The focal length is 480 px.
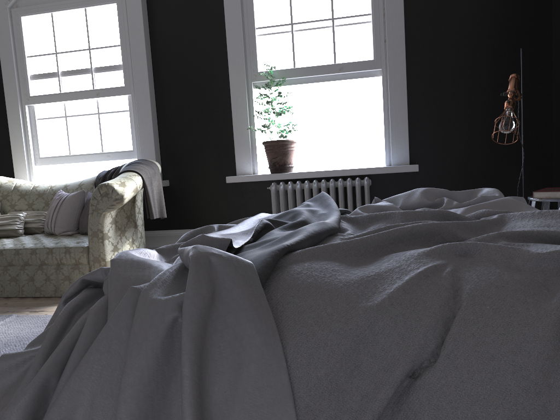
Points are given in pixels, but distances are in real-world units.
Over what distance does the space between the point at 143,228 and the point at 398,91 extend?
2895 millimetres

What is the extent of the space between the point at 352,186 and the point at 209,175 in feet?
5.43

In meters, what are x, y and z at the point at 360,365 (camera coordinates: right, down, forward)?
(0.19, 0.35, 1.15)

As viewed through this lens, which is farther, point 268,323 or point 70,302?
point 70,302

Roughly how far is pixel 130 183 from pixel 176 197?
5.10ft

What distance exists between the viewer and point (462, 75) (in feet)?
16.1

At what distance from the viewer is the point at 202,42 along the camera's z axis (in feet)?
17.6

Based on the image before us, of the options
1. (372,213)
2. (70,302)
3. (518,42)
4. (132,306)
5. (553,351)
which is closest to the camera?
(553,351)

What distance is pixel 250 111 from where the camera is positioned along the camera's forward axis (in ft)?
17.2

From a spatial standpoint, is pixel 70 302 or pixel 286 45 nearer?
pixel 70 302

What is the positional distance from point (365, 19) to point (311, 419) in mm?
4633

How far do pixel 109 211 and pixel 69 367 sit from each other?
2.93 meters

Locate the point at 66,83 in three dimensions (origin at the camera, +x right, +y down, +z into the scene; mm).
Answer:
(-2484, -1585, 5640)

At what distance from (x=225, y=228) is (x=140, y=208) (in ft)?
8.18

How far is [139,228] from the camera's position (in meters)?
4.61

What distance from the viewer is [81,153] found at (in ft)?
18.9

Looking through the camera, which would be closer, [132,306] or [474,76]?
[132,306]

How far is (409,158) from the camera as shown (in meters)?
4.96

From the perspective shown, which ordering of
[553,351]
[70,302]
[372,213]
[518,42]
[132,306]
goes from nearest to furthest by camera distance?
[553,351] → [132,306] → [70,302] → [372,213] → [518,42]

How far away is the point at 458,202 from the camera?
2.37 m

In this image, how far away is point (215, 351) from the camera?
116 centimetres

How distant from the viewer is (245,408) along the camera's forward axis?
3.71 feet

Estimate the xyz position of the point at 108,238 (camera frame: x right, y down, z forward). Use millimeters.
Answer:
(-1441, 155, 4074)
